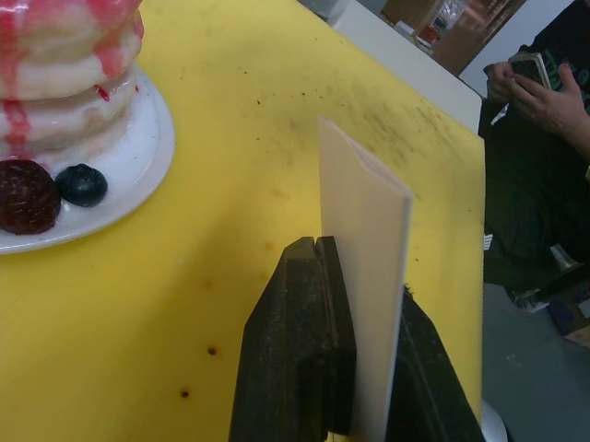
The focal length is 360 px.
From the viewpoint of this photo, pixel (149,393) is 99 millimeters away.
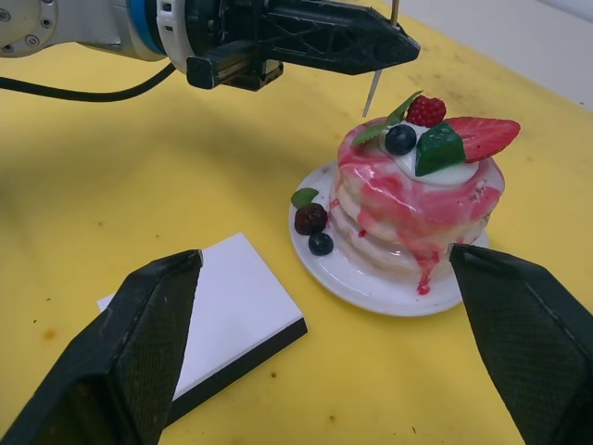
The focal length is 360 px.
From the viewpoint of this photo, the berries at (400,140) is 167 millimeters away.
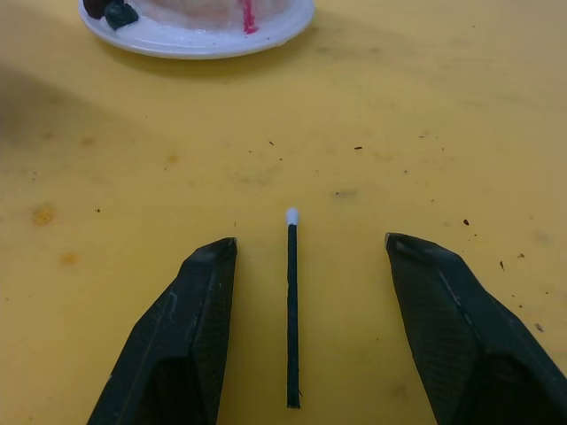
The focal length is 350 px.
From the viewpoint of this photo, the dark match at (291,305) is 93 millimeters away.
